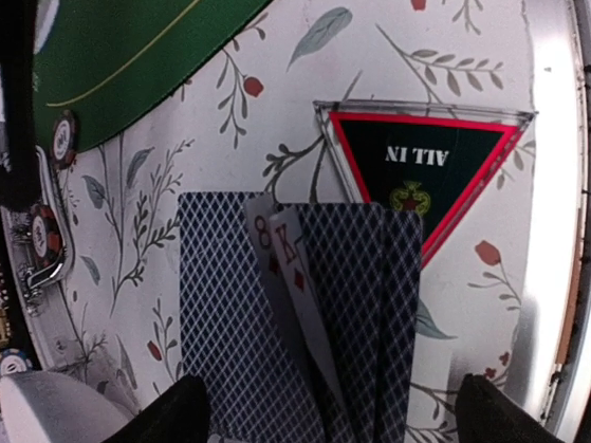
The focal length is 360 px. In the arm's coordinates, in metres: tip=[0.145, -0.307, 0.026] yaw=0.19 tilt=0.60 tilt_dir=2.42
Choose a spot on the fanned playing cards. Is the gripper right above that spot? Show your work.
Fanned playing cards: pixel (315, 326)
Where the gripper would land: (333, 397)
Error right in the picture ~ 0.000 m
Error up in the picture ~ 0.025 m
Picture right, in the arm's axes = (cos(yaw), sin(yaw)) = (cos(0.19), sin(0.19)) = (0.982, 0.189)
Picture up, in the arm's axes = (-sin(yaw), cos(yaw)) = (-0.189, 0.982)
Move = error right * picture right + error up * picture up = 0.000 * (0.982, 0.189) + 0.025 * (-0.189, 0.982) = (-0.005, 0.025) m
Goal = tip + move = (0.145, -0.307) + (-0.005, 0.025) = (0.140, -0.282) m
Distance to move = sqrt((-0.005)**2 + 0.025**2) = 0.025 m
Lined up (within 0.02 m)? 0.025 >= 0.02, so no
